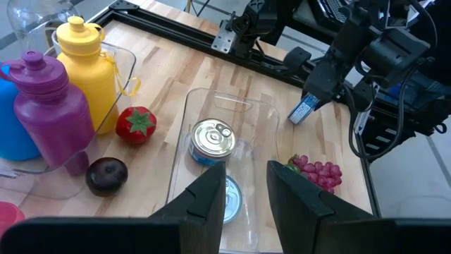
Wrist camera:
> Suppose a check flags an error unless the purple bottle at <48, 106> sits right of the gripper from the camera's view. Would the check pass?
no
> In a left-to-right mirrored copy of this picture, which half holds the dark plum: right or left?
right
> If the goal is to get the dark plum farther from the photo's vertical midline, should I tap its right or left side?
right
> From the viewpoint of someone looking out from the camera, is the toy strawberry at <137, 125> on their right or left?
left
